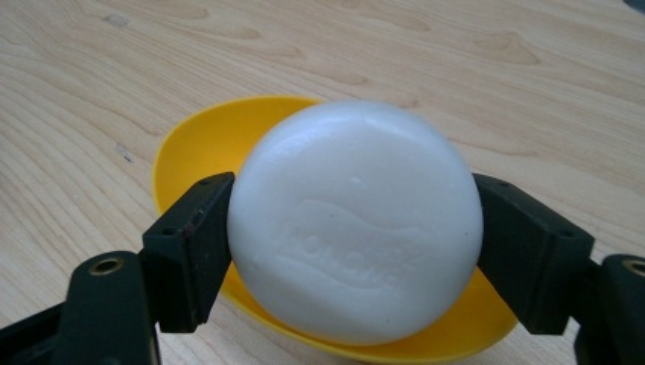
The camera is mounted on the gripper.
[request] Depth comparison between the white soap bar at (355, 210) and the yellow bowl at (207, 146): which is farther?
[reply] The yellow bowl, I'd say.
